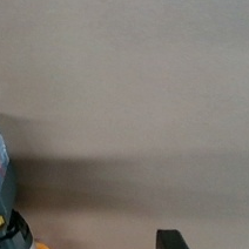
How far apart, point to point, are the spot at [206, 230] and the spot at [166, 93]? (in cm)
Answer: It's about 8 cm.
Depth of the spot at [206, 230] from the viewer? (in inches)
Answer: The spot at [206, 230] sits about 10 in away.
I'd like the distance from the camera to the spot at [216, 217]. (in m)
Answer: 0.24 m.
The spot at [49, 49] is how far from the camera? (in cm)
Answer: 20 cm.
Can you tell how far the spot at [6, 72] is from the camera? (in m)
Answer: The spot at [6, 72] sits about 0.20 m away.
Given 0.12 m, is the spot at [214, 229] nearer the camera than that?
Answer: no
